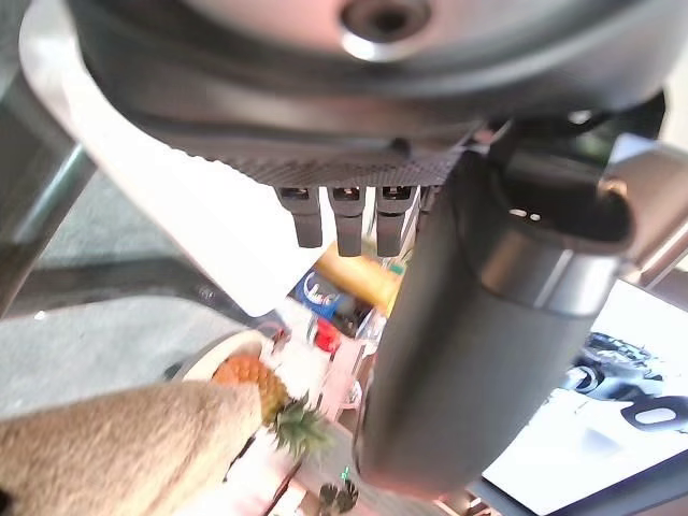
depth to the point at (390, 448):
0.08 m
depth to the point at (415, 393):
0.07 m
depth to the point at (247, 24):
0.04 m
depth to the point at (415, 368):
0.07 m
